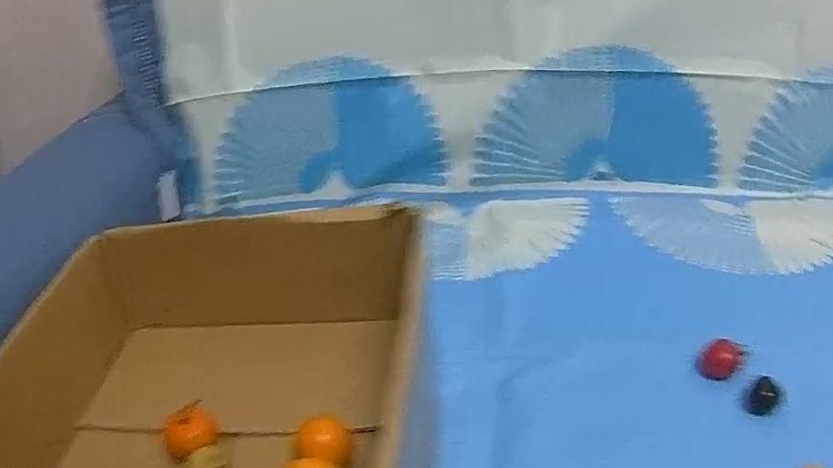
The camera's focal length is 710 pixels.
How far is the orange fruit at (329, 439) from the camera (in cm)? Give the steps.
True size ≈ 3.8 cm
Opposite edges: (295, 432), (353, 444)
Size in pixels = sqrt((353 - 295)^2 + (444 - 432)^2) = 59 px
Depth = focal length * true size / size in pixels = 710 * 3.8 / 59 = 45.7 cm
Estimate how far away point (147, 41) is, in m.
0.76
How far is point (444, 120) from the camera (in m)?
0.74
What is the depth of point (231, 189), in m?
0.80
